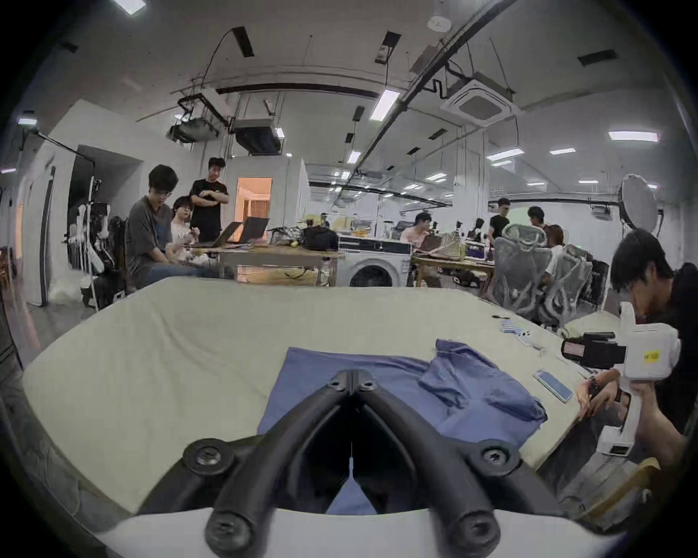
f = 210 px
Taking depth into account, pixel (521, 242) and pixel (233, 413) are 179 cm apart.
The range from the camera to pixel (521, 242) is 117 cm.
From the lens, pixel (229, 332) is about 54 cm away.
Taking depth into account, pixel (297, 254) and pixel (229, 332) are 81 cm apart.
Pixel (408, 329) and pixel (234, 158) sit about 687 cm from each other.
Of pixel (233, 413) and pixel (408, 329), the shallower in depth is pixel (233, 413).
